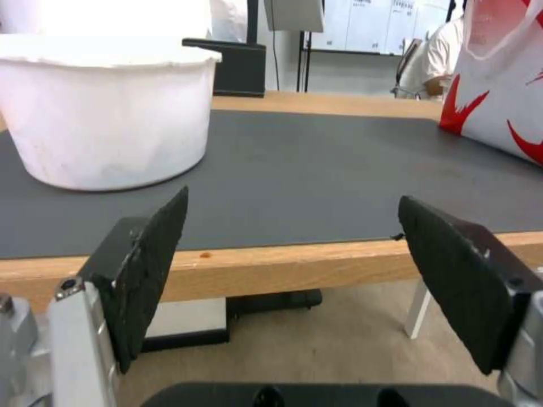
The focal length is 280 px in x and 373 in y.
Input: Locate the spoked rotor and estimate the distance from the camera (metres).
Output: No spoked rotor in view.
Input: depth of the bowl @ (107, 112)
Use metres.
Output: 0.258
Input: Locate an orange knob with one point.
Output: Orange knob not found.
